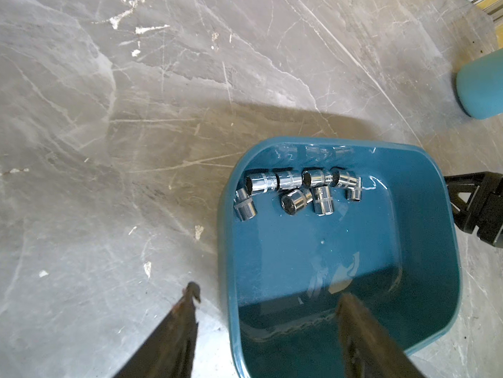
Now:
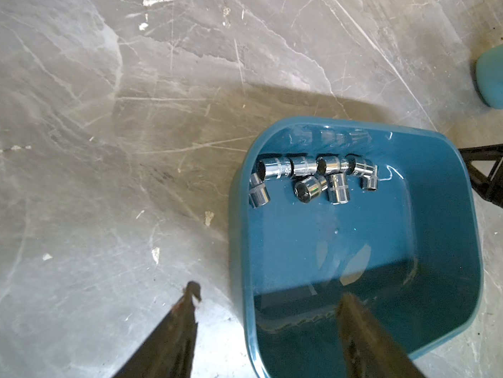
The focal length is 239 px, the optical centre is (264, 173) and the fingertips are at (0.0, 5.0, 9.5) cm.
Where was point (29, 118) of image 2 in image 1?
[28, 143]
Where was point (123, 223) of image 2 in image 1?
[116, 239]
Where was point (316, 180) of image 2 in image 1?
[301, 194]
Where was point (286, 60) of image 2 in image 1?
[272, 80]
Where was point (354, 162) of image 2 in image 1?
[338, 175]
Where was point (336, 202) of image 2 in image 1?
[321, 213]
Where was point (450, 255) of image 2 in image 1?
[432, 264]
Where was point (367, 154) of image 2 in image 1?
[351, 166]
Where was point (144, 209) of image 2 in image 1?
[137, 225]
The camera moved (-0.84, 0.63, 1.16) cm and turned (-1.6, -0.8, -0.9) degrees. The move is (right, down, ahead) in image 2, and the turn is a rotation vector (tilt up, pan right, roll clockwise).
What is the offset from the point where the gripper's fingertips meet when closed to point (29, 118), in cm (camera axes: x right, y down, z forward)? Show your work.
Match in image 1: (28, 143)
Lens distortion: small, but non-square pixels can throw off triangulation
Depth: about 14.8 cm
Right of the camera: about -14.6 cm
Down from the camera: about -3.1 cm
From the fingertips = (right, down, depth) - fingertips = (-14.6, -3.1, 14.8) - (0.0, 5.0, 9.5) = (-14.6, -8.1, 5.3) cm
Between the fingers? no
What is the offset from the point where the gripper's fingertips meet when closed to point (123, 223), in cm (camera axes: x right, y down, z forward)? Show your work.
Match in image 1: (116, 239)
Lens distortion: small
Without the rotation = (116, 239) rotated by (1.6, 0.8, 0.9) degrees = (121, 229)
Shift in y = 229 - 223 = 6 px, too small to triangulate
Depth: about 16.2 cm
Right of the camera: about -9.6 cm
Down from the camera: about 3.2 cm
From the fingertips = (right, down, depth) - fingertips = (-9.6, 3.2, 16.2) - (0.0, 5.0, 9.5) = (-9.6, -1.8, 6.7) cm
Between the fingers? no
